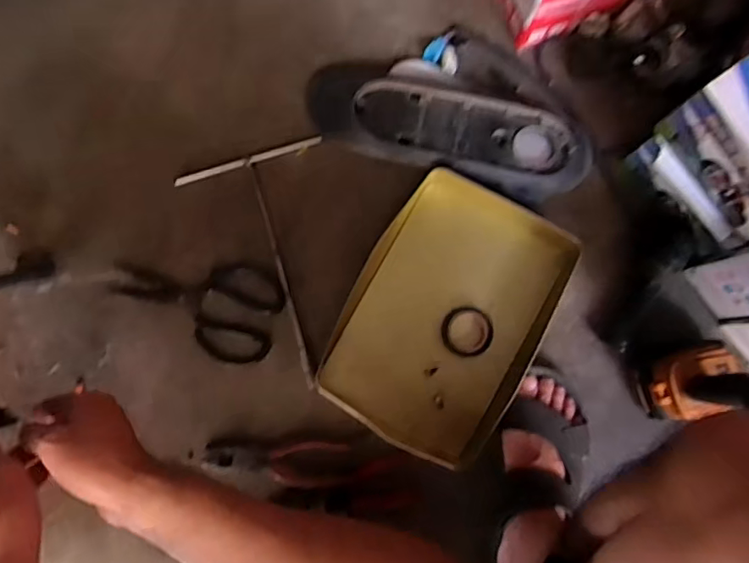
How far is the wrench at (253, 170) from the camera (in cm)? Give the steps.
Edge pixels: (317, 136), (309, 387)
Actual size across the line of sight ~ 31.7 cm
Apparent size = sqrt((317 - 309)**2 + (387 - 136)**2) = 251 px
Focal length ~ 550 px
Distance from the camera = focal length * actual size / apparent size = 550 * 31.7 / 251 = 69.5 cm
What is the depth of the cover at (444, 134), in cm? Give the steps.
Edge pixels: (352, 98), (590, 172)
Actual size across the line of sight ~ 31.5 cm
Apparent size = sqrt((590 - 352)**2 + (172 - 98)**2) = 249 px
Distance from the camera = focal length * actual size / apparent size = 550 * 31.5 / 249 = 69.6 cm
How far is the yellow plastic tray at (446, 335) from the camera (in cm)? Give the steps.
Edge pixels: (509, 200), (384, 440)
Actual size across the line of sight ~ 32.4 cm
Apparent size = sqrt((509 - 384)**2 + (440 - 200)**2) = 271 px
Distance from the camera = focal length * actual size / apparent size = 550 * 32.4 / 271 = 65.8 cm
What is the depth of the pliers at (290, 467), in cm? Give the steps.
Edge pixels: (202, 462), (400, 464)
Actual size across the line of sight ~ 23.8 cm
Apparent size = sqrt((400 - 202)**2 + (464 - 462)**2) = 198 px
Distance from the camera = focal length * actual size / apparent size = 550 * 23.8 / 198 = 66.1 cm
